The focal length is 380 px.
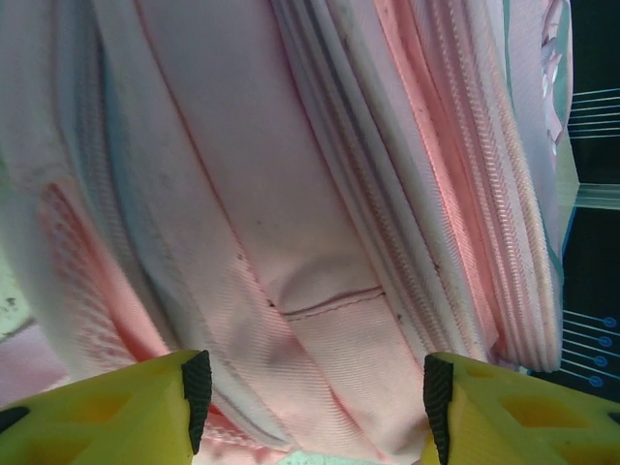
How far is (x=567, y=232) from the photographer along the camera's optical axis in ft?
2.574

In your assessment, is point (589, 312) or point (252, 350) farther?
point (589, 312)

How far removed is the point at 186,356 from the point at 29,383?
107 mm

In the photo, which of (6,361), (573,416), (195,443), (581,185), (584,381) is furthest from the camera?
(581,185)

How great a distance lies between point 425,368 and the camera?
0.091 meters

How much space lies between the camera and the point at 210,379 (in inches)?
3.72

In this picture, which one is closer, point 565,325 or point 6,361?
point 6,361

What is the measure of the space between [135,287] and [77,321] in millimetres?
23

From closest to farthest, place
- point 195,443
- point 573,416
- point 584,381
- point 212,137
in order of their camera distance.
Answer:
1. point 573,416
2. point 195,443
3. point 212,137
4. point 584,381

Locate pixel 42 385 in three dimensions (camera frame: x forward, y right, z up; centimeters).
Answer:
(14.9, -10.7, -6.1)

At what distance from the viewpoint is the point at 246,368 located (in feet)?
0.385

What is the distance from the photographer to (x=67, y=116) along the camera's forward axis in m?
0.108

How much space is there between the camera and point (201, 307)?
11.4 centimetres

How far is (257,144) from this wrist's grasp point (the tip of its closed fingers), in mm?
63

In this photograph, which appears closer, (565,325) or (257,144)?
(257,144)

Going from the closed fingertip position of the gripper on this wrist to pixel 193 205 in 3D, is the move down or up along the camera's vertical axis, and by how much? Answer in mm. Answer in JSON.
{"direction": "up", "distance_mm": 42}

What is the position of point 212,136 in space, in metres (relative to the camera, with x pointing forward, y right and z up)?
(0.108, -0.028, 0.027)

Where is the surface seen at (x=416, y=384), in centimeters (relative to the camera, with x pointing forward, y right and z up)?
(12.4, 3.5, -5.0)

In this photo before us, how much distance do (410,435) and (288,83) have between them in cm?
12.3

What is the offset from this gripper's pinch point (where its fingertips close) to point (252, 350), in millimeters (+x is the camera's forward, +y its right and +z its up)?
(24, -19, -2)

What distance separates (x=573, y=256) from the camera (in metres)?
0.766

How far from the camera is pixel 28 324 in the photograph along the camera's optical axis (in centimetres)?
14.3

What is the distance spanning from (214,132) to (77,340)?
0.079 metres

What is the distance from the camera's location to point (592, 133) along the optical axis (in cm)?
65.9

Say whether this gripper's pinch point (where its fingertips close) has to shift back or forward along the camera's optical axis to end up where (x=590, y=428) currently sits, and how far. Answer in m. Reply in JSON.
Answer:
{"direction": "back", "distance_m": 0.036}

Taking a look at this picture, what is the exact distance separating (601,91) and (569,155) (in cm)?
12.5
